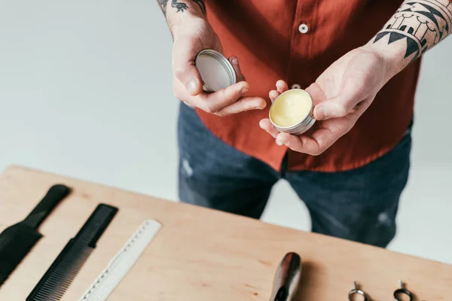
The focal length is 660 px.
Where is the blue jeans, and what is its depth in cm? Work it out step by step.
Position in the image: (320, 191)
Edge pixels: (180, 162), (397, 205)
Apparent size = √((397 - 180)² + (205 - 162)²) = 221 px
Real size ≈ 36.8 cm
Distance from the camera = focal length × real size / apparent size = 660 × 36.8 / 221 = 109.9 cm
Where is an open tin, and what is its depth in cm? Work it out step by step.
Position in the image: (292, 112)
Edge pixels: (279, 131), (306, 92)
Apparent size = √((306 - 279)² + (131 - 92)²) = 47 px
Real size ≈ 6.5 cm
Distance from the camera = focal length × real size / apparent size = 660 × 6.5 / 47 = 91.3 cm
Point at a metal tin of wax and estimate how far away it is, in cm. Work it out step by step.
Position in the image: (301, 120)
Edge pixels: (290, 89), (297, 135)
Apparent size = √((297 - 290)² + (135 - 89)²) = 47 px
Real size ≈ 6.0 cm
Distance from the camera = focal length × real size / apparent size = 660 × 6.0 / 47 = 84.3 cm
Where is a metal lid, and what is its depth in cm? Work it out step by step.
Position in the image: (215, 71)
Edge pixels: (202, 50), (226, 87)
Apparent size = √((226 - 202)² + (87 - 50)²) = 44 px
Real size ≈ 6.1 cm
Distance from the camera = focal length × real size / apparent size = 660 × 6.1 / 44 = 91.5 cm
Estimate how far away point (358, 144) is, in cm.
102.5
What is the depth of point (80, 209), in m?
0.996
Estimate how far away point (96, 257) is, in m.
0.935
